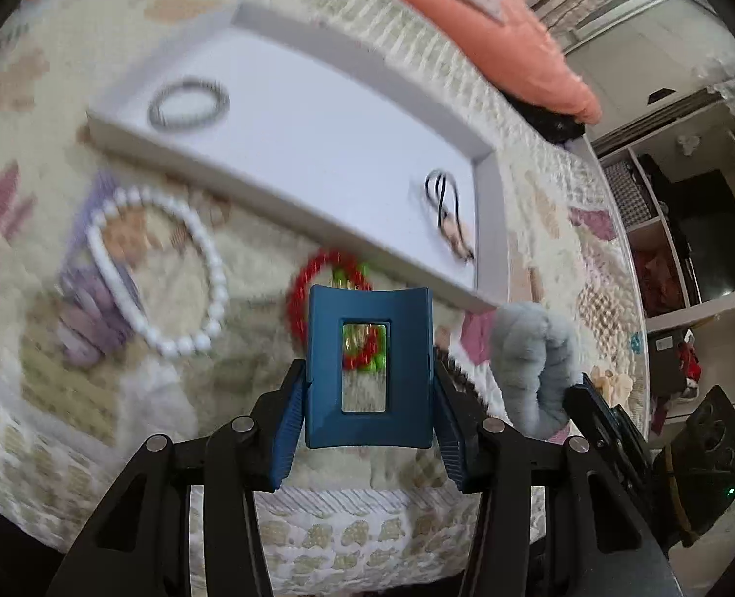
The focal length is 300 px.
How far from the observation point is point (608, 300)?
0.429 meters

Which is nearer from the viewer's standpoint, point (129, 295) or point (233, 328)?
point (129, 295)

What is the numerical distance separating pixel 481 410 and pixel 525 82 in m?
0.703

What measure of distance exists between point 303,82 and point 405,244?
177 millimetres

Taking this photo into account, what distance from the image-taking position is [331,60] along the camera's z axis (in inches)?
9.34

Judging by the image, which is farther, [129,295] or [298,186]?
[298,186]

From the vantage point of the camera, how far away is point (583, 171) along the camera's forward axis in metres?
0.538

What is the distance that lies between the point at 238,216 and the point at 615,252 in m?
0.636

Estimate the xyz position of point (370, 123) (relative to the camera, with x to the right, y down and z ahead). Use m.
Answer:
(0.003, -0.162, 0.245)

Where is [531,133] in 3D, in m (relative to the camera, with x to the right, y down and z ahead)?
(0.369, -0.372, 0.530)

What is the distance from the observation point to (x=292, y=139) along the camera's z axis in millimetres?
196

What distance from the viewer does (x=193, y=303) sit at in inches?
5.55

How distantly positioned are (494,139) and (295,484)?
1.656 ft

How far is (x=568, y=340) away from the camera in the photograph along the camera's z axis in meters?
0.127

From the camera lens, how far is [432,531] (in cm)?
17.3

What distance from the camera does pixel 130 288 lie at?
0.120 meters

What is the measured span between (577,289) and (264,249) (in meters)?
0.474

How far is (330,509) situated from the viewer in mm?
146

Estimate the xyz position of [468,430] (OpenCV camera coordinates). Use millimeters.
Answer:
(28, 37, 75)

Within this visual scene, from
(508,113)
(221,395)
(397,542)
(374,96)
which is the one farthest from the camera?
(508,113)

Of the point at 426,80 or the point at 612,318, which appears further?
the point at 612,318

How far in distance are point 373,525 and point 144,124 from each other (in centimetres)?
30.8

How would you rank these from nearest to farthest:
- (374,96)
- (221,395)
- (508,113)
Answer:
(221,395), (374,96), (508,113)
